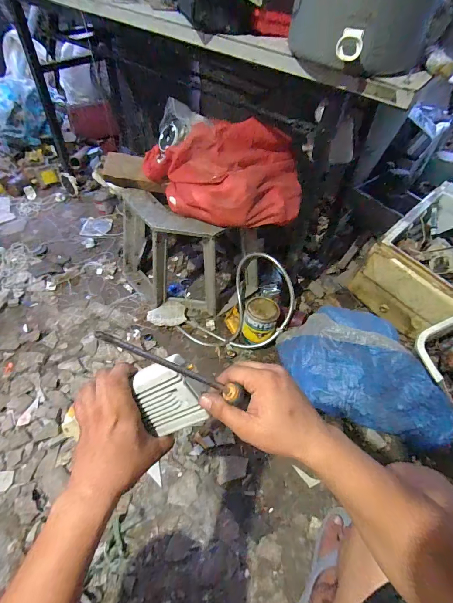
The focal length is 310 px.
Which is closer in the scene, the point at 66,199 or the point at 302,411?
the point at 302,411

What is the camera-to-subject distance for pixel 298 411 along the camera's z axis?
0.299 meters

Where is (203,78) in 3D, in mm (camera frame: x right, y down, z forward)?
(-61, -598, 831)

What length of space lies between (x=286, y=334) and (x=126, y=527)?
60.2 centimetres

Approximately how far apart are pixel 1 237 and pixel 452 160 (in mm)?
1989

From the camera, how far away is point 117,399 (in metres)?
0.330

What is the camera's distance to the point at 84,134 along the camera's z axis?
4.199 feet

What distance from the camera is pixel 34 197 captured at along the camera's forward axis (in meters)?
1.418

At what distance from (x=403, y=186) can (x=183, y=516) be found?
1.421 metres

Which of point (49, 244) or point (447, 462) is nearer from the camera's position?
point (447, 462)

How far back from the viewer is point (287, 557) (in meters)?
0.660

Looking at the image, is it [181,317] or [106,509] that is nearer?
[106,509]

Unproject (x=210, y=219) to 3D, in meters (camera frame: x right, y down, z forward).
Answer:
(-0.042, -0.212, 0.798)

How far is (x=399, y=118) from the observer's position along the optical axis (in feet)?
3.735

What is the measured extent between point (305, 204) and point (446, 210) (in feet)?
1.568

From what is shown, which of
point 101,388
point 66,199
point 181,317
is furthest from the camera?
point 66,199

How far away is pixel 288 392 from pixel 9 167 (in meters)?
1.792

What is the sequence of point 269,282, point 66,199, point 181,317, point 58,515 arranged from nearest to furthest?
point 58,515
point 181,317
point 269,282
point 66,199

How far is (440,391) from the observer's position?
70.8 cm

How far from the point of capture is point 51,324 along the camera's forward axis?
1001 millimetres

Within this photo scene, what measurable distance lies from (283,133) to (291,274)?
1.643 ft

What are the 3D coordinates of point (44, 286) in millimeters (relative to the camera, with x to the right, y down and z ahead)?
(-647, -53, 1101)

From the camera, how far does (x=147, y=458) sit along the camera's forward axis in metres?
0.337
